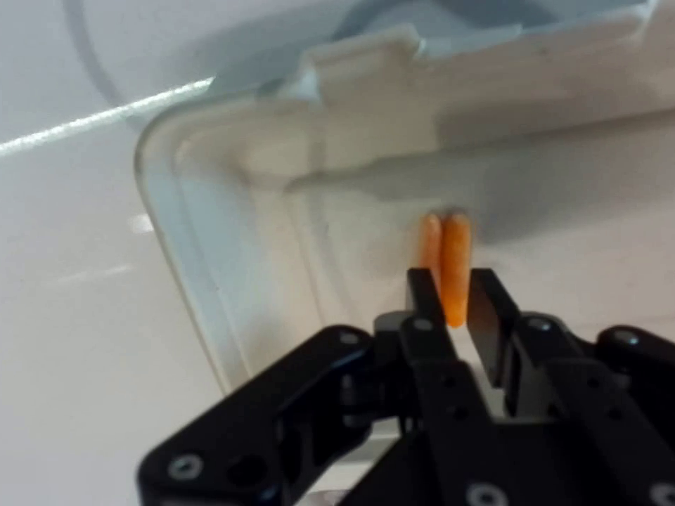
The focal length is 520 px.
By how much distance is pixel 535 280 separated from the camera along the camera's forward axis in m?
0.188

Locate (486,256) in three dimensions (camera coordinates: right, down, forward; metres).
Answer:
(0.054, 0.001, 0.184)

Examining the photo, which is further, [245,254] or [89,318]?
[89,318]

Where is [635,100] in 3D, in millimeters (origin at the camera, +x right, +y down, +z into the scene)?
(87, -45, 148)

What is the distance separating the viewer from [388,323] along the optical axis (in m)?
0.140

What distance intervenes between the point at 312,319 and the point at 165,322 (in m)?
0.068

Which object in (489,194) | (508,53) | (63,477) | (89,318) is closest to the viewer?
(508,53)

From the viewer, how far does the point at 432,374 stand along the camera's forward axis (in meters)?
0.099

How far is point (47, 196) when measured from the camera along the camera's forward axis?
0.199 metres

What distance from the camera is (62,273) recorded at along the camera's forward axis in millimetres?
218

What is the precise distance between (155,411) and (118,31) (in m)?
0.176

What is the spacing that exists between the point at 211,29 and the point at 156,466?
0.129m

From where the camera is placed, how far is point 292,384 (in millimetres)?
103

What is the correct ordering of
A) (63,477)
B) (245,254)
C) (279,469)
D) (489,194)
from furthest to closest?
(63,477)
(245,254)
(489,194)
(279,469)

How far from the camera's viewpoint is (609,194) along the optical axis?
0.165 m

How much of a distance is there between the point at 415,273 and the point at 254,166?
65mm

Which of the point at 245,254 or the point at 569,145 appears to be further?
the point at 245,254

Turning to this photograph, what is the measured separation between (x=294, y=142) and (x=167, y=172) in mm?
48

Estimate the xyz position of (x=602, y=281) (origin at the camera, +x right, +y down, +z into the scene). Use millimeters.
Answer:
(97, 10, 186)

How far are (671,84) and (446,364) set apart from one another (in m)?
0.111

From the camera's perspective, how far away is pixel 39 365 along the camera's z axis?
24.9cm

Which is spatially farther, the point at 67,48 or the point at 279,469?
the point at 67,48

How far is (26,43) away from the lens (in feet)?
0.557
